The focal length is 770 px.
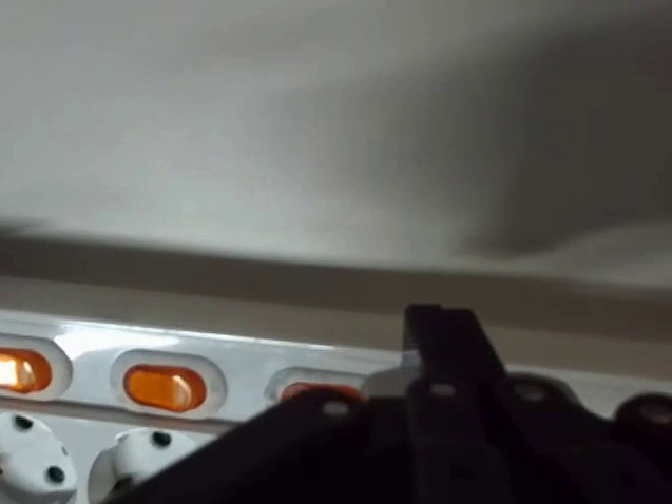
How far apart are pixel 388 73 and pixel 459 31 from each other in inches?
0.83

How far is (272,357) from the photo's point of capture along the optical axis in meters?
0.20

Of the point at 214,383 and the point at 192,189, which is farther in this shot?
the point at 192,189

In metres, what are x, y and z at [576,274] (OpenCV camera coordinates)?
(0.067, 0.006, 0.219)

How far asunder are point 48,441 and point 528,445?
0.16 meters

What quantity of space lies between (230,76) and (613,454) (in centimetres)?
14.9

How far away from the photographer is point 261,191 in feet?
0.73

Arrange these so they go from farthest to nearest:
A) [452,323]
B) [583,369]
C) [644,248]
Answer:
[644,248] > [583,369] > [452,323]

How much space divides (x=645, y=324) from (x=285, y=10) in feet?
0.43

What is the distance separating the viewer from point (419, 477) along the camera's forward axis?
0.320 feet

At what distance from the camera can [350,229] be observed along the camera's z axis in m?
0.22

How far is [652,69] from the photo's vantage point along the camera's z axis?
0.20 metres

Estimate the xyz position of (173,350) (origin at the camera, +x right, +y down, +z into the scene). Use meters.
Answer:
(-0.042, 0.025, 0.197)

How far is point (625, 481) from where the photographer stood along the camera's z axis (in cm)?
9.8

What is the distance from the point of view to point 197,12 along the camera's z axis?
0.692ft

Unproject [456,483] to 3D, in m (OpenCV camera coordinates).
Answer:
(0.015, 0.029, 0.096)

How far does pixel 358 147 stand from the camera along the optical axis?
8.50 inches

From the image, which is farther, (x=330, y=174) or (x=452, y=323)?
(x=330, y=174)

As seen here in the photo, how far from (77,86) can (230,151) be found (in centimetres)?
4.7

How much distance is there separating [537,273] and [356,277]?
5.1 centimetres

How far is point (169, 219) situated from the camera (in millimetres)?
225

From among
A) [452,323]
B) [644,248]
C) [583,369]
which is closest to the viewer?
[452,323]
